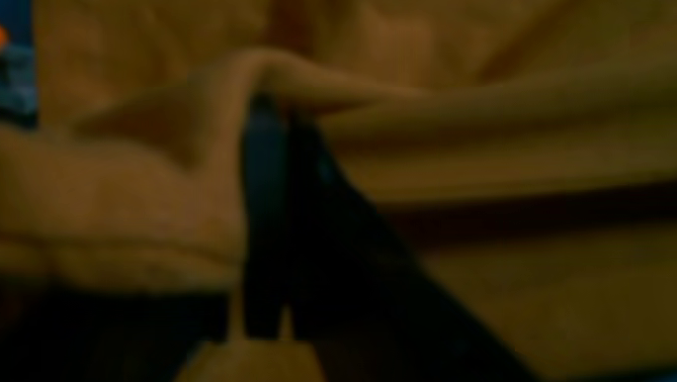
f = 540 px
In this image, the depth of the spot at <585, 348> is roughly 16.6 centimeters.
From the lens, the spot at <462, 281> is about 16.4 centimeters away.
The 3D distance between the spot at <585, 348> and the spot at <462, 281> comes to 4.0 centimeters.
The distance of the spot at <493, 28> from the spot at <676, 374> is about 12.1 centimeters.
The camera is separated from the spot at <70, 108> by 14.8 centimeters.
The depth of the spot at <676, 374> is 17.9 centimeters.
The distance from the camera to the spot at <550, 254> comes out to 17.0 centimeters.
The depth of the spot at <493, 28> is 18.5 centimeters.
